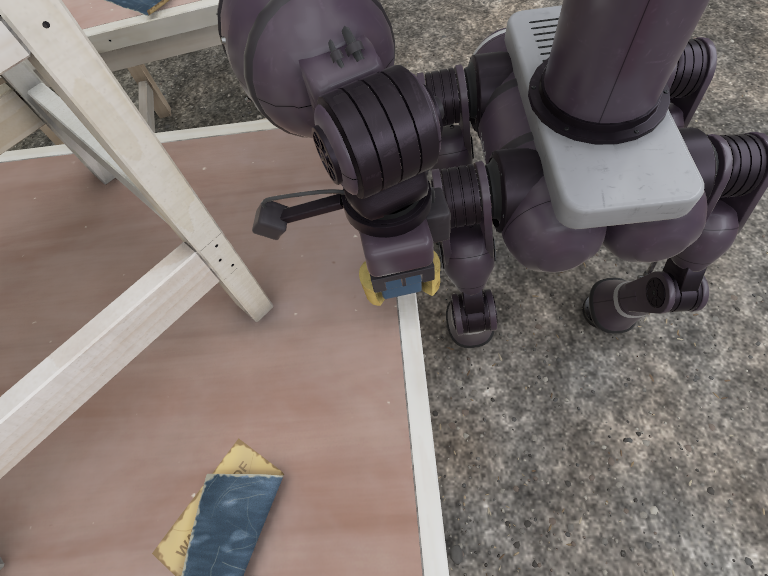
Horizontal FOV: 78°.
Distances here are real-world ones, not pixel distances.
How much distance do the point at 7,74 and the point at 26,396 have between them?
34.7 centimetres

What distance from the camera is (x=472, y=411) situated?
3.604ft

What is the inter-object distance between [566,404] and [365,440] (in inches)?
30.65

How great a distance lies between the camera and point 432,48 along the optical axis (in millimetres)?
1680

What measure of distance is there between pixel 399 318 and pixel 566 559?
760mm

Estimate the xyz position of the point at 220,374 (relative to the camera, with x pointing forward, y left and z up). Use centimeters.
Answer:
(49.5, 17.0, -9.0)

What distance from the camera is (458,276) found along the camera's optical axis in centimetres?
79.8

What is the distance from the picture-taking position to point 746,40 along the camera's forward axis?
1562 mm

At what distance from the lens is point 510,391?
1.11 meters

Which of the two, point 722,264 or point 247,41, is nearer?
point 247,41

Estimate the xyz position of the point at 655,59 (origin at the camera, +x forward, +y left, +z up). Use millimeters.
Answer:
(565, -322, 271)

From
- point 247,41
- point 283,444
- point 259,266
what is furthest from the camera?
point 259,266

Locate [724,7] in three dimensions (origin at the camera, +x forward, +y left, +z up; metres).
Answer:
(1.644, -1.174, 0.967)

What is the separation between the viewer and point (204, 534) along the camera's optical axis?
0.42 meters

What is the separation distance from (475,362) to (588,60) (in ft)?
2.39

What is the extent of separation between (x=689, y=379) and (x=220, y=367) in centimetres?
105.7

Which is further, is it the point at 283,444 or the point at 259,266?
the point at 259,266

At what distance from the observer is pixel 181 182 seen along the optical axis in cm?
33.5

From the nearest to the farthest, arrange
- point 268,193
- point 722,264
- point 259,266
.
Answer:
point 259,266
point 268,193
point 722,264

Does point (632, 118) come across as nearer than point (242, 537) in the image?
No

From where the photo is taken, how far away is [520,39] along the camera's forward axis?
2.543 feet

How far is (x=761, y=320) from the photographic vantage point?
113.6cm

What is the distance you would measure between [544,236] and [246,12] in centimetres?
48.8
